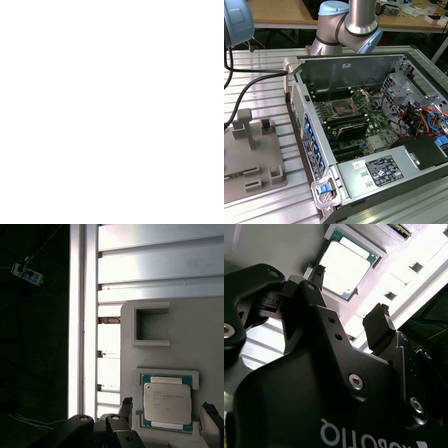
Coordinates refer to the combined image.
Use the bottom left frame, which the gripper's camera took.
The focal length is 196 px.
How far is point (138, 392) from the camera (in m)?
0.195
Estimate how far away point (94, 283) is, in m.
0.212
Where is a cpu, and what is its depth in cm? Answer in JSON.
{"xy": [167, 403], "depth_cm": 18.7}
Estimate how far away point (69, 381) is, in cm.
20.9
